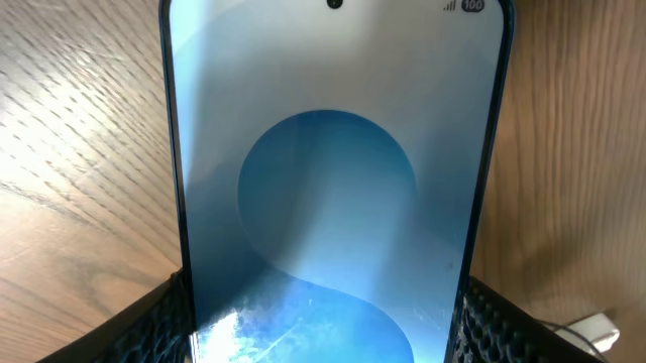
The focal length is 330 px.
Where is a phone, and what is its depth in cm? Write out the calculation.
Pixel: (333, 94)
Edges: (176, 181), (485, 181)
Size in pixels = 485 - 176 = 309 px
Physical size ≈ 7.6 cm
Depth = focal length × physical size / size in pixels = 330 × 7.6 / 309 = 8.1 cm
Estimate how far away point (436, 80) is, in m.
0.073
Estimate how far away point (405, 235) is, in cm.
8.4
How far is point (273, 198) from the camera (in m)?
0.081
